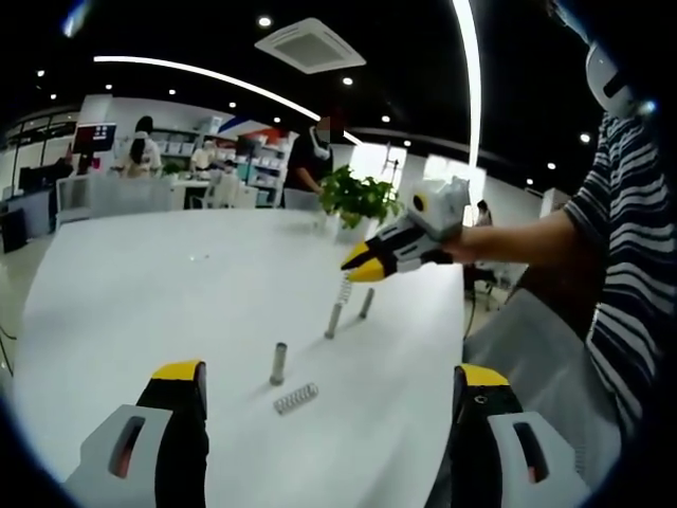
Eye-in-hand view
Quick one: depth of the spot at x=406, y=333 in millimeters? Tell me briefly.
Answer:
388 millimetres from the camera.
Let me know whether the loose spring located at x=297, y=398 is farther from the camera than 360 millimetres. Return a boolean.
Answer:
False
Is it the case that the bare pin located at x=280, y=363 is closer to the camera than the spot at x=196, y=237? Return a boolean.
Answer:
True
